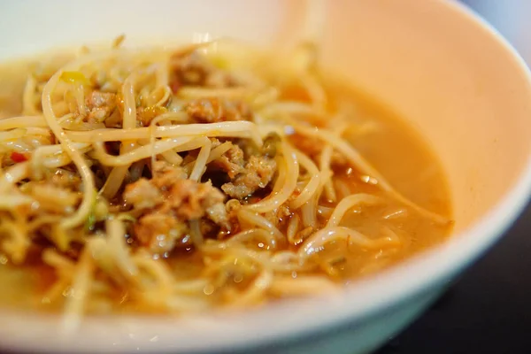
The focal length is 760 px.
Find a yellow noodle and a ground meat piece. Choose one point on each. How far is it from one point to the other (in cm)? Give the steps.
Yellow noodle: at (171, 132), depth ≈ 22.5 cm
Ground meat piece: at (172, 206), depth ≈ 21.2 cm
Gap across the image ≈ 2.2 cm
Depth gap = 22.5 - 21.2 = 1.3 cm
Total distance = sqrt(gap across the image^2 + depth gap^2) = sqrt(2.2^2 + 1.3^2) = 2.6 cm
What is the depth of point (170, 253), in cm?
21.4
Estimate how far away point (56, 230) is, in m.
0.204
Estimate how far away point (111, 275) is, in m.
0.198
